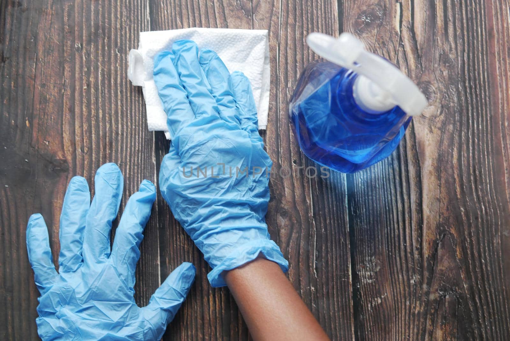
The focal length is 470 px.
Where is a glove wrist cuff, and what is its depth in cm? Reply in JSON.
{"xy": [247, 258], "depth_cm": 40.3}
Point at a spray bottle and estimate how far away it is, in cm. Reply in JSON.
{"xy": [351, 105], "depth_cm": 36.6}
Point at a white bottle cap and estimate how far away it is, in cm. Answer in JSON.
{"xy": [372, 75], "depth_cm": 32.4}
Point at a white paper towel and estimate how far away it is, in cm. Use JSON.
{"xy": [214, 40], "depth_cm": 46.3}
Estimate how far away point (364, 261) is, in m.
0.461
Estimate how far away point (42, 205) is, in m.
0.463
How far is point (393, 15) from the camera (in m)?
0.484
